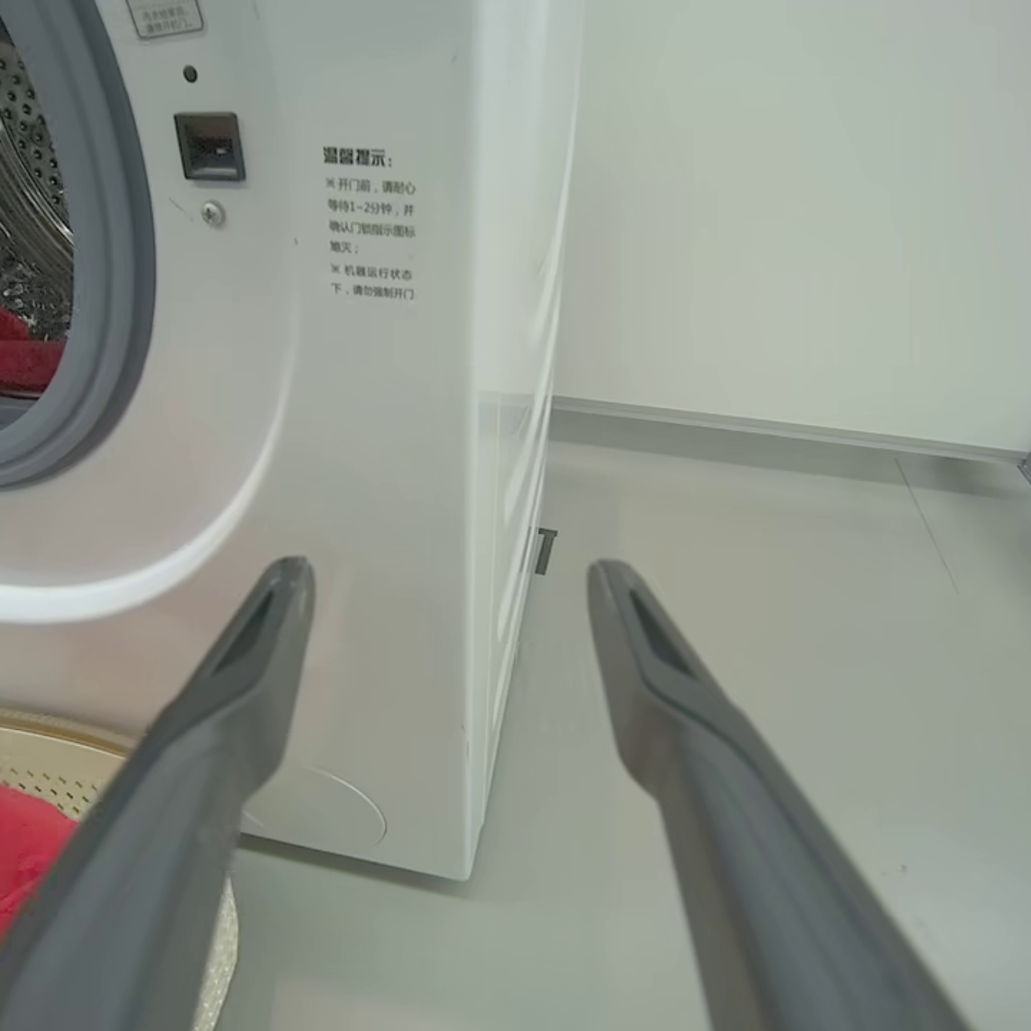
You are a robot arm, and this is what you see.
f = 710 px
### After turning the picture upside down, would the white washer at (292, 410) end up nearer the top edge than the printed notice at (370, 195)?
yes

### If a scanner read this picture from top to bottom, which of the white washer at (292, 410) or the printed notice at (370, 195) would get scanned last?
the white washer

